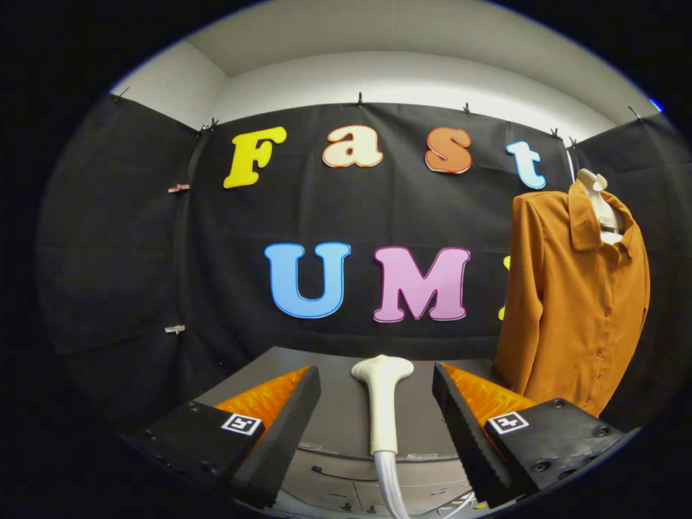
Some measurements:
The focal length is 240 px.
> depth check: the grey tabletop at <338, 411> vs point <218, 244>, which is farther
Point <218, 244>.
> If I drew a straight line from the orange shirt at <575, 302> to the grey tabletop at <338, 411>, how long would it be?
Around 18.1in.
> Looking at this photo, what's the depth of the orange shirt at <575, 302>?
Around 9.7in.
> Is point <544, 316> nearer the camera than point <463, 295>, or is it the reverse?
Point <544, 316>.
> How far is point <522, 319> from me, looking through this camera?
Around 11.3in.
> What's the distance from my viewpoint to point <197, 230>?
Around 36.5in.
> Give the depth of point <407, 338> relative to the camera.
Around 31.6in.
> Checking: how far is point <484, 278> from my camera right now?
Around 29.9in.
